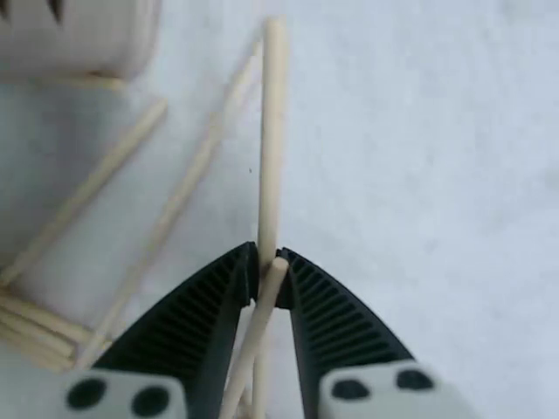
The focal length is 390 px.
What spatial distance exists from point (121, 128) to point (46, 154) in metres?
0.032

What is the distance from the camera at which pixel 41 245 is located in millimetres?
159

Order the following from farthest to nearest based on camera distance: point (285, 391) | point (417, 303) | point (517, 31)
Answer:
point (285, 391), point (417, 303), point (517, 31)

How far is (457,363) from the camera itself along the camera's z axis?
16.2 centimetres

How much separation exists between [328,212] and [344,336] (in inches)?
2.25

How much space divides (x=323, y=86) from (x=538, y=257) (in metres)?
0.099

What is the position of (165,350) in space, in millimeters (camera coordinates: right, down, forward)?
(-27, 31, 88)

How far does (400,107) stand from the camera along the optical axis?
13.0cm

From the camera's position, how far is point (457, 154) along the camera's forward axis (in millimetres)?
134

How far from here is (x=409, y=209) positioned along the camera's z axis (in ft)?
0.465

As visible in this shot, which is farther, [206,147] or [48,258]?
[48,258]

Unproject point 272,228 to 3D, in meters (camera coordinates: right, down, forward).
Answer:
(-0.005, 0.007, 0.142)

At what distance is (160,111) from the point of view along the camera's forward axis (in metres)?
0.136

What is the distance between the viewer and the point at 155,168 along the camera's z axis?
0.472ft

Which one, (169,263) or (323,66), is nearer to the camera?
(323,66)

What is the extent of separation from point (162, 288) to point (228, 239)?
37mm

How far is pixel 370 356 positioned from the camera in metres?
0.088

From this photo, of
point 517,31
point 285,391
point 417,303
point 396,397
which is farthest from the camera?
point 285,391

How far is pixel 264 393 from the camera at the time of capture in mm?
175

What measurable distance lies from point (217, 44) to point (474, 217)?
4.19 inches

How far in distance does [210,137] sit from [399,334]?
10.7cm

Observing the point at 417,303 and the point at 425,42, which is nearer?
the point at 425,42

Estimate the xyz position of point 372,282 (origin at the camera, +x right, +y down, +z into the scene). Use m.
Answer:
(0.033, 0.028, 0.153)
